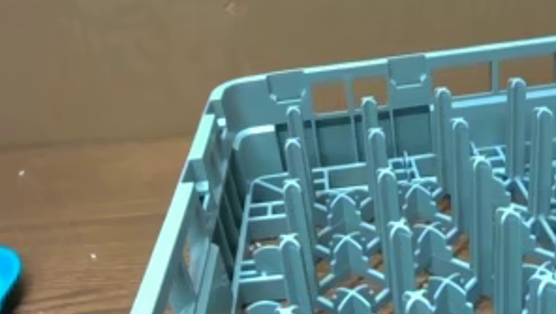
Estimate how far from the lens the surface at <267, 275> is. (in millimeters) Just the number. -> 406
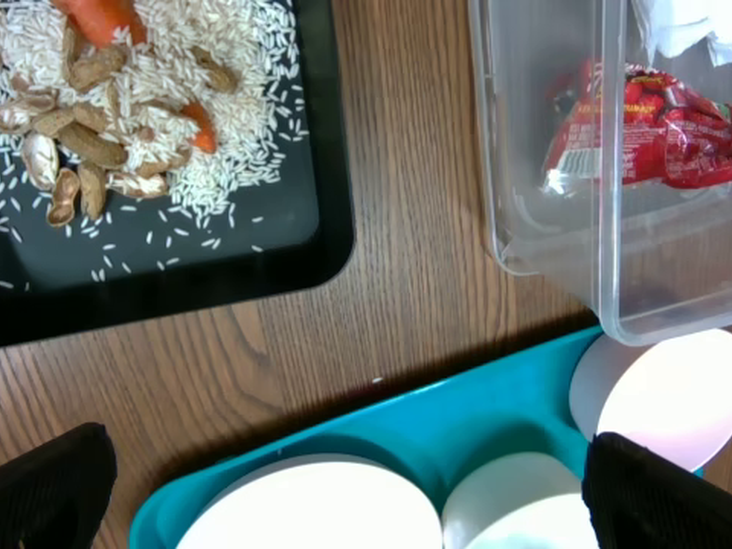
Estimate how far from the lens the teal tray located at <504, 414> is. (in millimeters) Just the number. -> 349
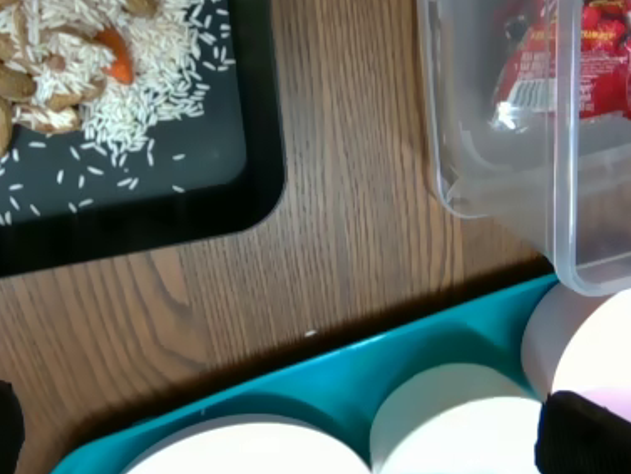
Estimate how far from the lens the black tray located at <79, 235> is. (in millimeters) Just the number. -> 242
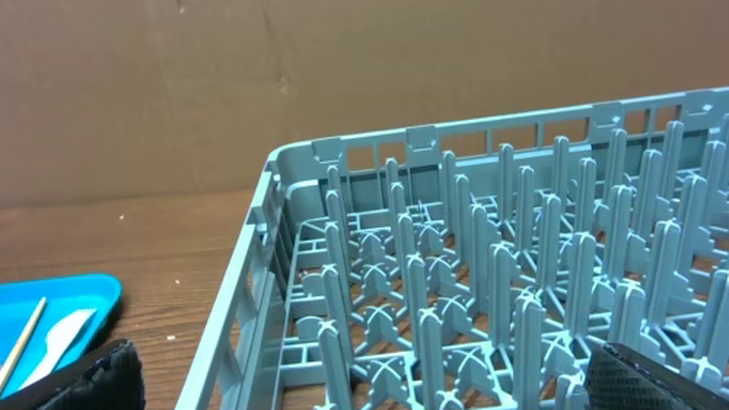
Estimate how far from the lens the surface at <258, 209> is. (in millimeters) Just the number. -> 351
